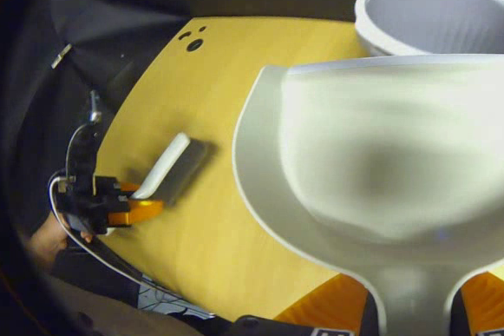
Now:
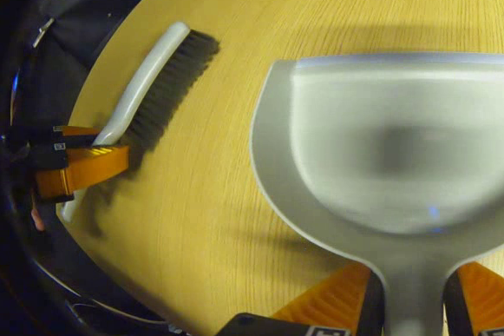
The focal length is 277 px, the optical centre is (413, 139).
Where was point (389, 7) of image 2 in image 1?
hidden
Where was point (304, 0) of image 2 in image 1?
hidden
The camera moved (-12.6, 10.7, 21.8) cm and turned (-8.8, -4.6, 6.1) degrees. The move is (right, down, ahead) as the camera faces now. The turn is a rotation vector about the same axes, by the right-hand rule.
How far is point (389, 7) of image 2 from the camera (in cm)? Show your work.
Same point in image 1: hidden, so can't triangulate
Depth ≈ 23.5 cm
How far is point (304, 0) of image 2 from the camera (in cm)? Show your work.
Same point in image 1: hidden, so can't triangulate
Depth ≈ 24.2 cm
